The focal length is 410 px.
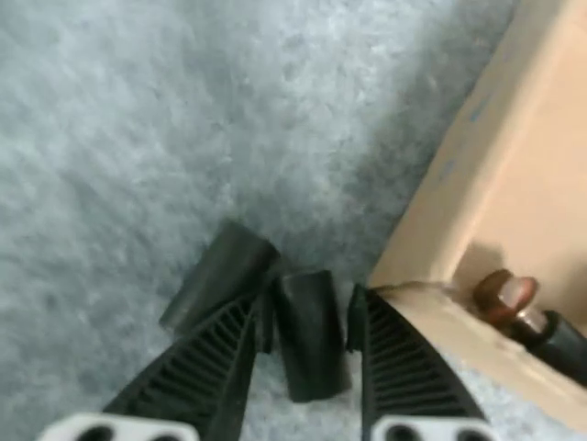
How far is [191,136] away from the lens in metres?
0.135

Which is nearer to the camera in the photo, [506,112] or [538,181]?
[506,112]

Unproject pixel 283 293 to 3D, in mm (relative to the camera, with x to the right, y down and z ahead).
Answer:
(-6, 20, 111)

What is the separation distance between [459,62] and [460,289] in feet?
0.285

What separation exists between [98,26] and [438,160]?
12.2 cm

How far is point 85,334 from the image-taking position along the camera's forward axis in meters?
0.116

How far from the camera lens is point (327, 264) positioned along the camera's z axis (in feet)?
0.432

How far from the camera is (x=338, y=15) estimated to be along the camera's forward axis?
6.13 inches

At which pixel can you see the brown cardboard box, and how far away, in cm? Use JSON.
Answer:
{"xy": [514, 137], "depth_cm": 9.3}

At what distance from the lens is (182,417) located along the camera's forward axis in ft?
0.251

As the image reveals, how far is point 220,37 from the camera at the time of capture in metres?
0.145

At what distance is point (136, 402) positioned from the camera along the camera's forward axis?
7.6 cm

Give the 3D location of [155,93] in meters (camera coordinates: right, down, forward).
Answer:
(-0.049, -0.042, 0.137)

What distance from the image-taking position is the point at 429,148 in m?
0.147

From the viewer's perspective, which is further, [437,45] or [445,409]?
[437,45]

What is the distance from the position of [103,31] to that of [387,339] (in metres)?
0.133

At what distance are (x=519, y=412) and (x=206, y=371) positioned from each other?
10.0cm

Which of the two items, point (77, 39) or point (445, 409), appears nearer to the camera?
point (445, 409)
